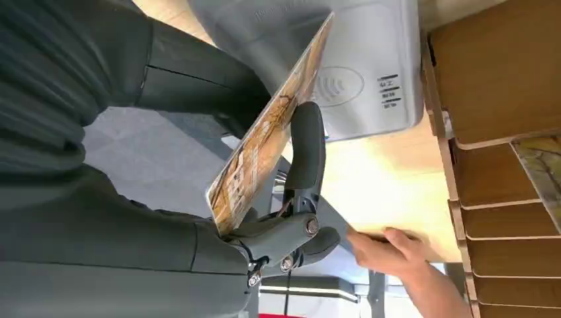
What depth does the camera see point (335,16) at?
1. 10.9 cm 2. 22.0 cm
1.

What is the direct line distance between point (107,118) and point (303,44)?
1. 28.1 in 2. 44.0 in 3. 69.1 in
3.

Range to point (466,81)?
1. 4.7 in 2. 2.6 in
1.

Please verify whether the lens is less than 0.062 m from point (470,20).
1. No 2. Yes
1.

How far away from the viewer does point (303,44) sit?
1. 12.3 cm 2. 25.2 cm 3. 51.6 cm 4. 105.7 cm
1.

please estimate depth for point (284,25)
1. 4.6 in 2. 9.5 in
1.

